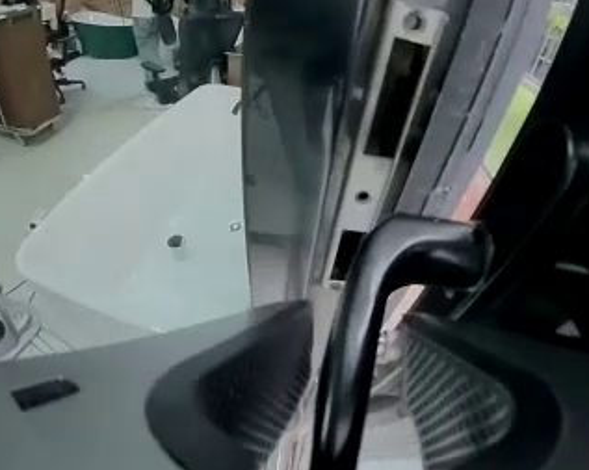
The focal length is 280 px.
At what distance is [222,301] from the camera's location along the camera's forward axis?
2.273 feet

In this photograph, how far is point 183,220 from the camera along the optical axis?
0.862 m

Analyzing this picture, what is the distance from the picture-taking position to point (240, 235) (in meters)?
0.840

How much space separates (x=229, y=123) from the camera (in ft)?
4.150

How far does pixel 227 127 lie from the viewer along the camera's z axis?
1242 mm

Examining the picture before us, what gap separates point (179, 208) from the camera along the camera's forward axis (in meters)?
0.889

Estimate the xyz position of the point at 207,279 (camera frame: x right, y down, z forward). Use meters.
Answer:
(-0.223, 0.116, 0.733)

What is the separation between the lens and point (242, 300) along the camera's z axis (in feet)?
2.291

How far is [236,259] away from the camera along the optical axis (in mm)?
780

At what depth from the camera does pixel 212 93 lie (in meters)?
1.489
